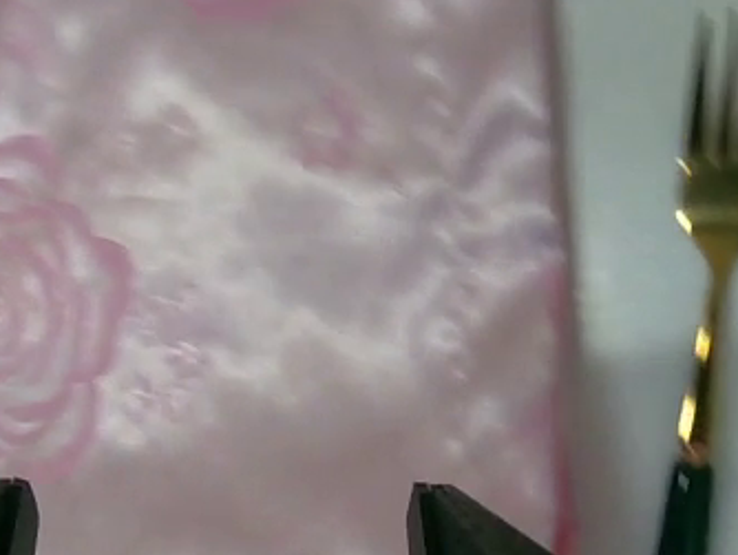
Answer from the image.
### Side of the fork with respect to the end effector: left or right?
right

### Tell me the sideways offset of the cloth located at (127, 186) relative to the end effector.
left 4.0 centimeters

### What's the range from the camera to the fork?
approximately 21.4 centimeters

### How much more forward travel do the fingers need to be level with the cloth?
approximately 17.5 centimeters

